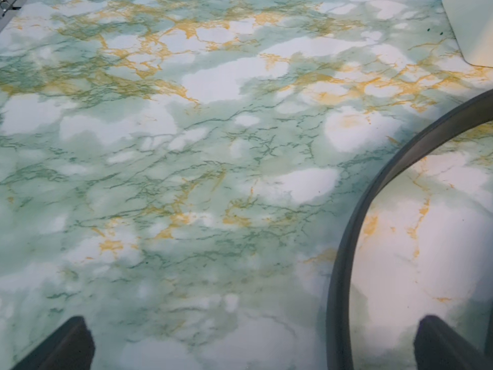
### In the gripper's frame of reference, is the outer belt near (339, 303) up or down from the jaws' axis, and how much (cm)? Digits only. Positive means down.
4

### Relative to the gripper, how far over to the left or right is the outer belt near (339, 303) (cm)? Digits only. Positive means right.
4

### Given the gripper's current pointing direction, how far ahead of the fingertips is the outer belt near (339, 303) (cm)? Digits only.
4

